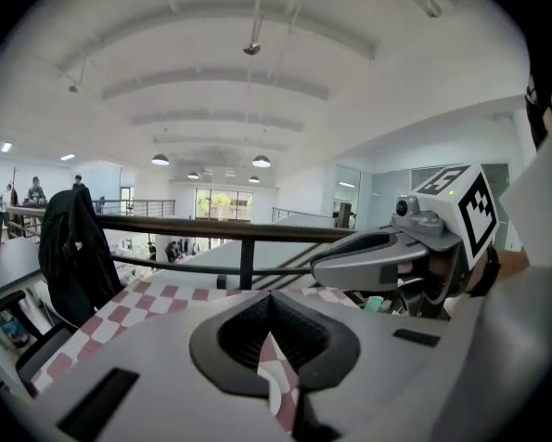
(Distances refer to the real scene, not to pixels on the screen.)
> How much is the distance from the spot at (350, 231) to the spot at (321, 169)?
The spot at (321, 169) lies at a distance from the spot at (350, 231) of about 3113 mm.
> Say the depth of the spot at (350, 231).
The distance between the lens and the spot at (350, 231) is 692 mm.
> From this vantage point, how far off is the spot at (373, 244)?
The z-distance from the camera to the spot at (373, 244) is 147 mm.
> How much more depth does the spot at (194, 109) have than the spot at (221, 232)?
The difference in camera distance, the spot at (194, 109) minus the spot at (221, 232), is 2285 mm.
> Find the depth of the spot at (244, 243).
The camera's distance to the spot at (244, 243) comes out to 595 mm.
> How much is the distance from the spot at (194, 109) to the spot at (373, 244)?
The real-world distance between the spot at (194, 109) and the spot at (373, 244) is approximately 4648 mm.
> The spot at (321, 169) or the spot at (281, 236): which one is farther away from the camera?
Between the spot at (321, 169) and the spot at (281, 236), the greater distance from the camera belongs to the spot at (321, 169).
